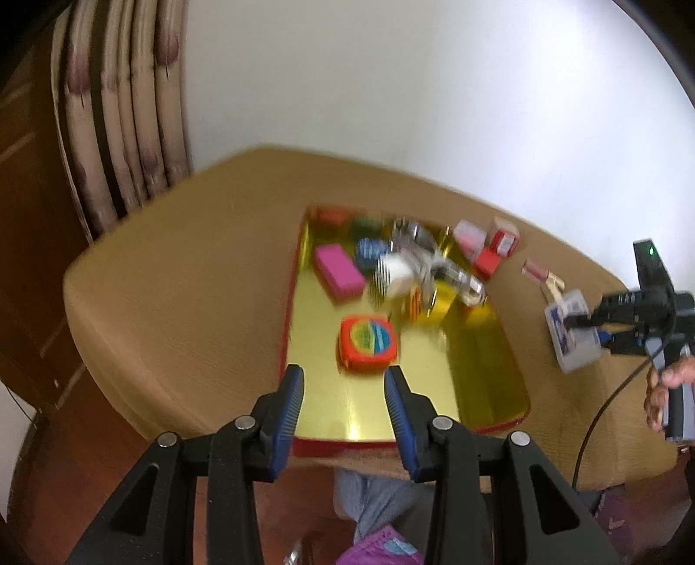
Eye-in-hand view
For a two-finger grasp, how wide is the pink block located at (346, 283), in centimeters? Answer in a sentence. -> The estimated width of the pink block located at (346, 283) is 3.3 cm.
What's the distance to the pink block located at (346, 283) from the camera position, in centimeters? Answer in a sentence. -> The picture puts the pink block located at (346, 283) at a depth of 25.6 cm.
